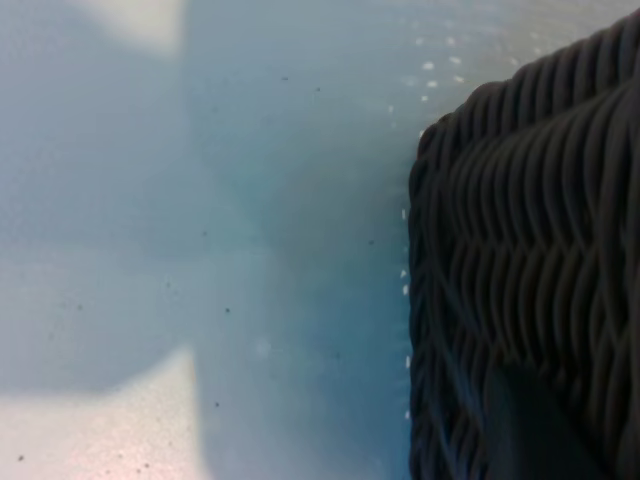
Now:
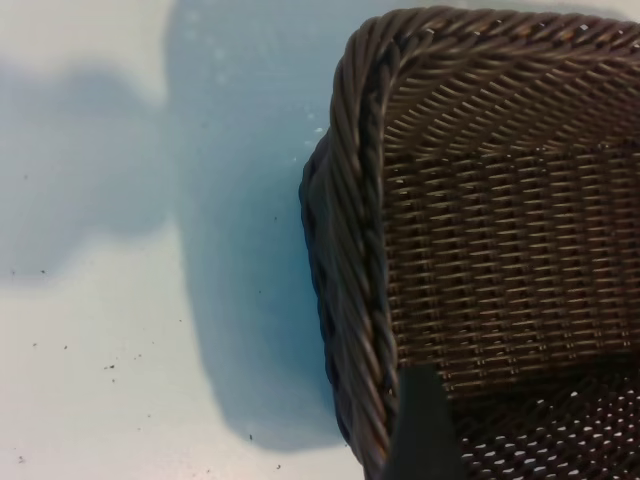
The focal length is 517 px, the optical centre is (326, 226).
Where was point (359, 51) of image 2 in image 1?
moved
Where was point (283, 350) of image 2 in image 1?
out of view
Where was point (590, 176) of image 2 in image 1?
out of view
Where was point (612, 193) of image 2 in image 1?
out of view
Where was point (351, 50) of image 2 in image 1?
moved
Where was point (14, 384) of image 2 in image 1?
out of view
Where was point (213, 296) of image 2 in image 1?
out of view
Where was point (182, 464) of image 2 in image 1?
out of view
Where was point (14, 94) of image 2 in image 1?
out of view
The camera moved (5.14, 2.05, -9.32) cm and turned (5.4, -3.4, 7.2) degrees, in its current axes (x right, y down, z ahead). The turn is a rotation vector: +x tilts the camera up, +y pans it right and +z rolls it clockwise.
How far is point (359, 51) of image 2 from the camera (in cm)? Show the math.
In image 1: it moved, so can't triangulate
Depth ≈ 11.5 cm
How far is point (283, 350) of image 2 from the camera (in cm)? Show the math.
In image 1: out of view, so can't triangulate
Depth ≈ 16.1 cm
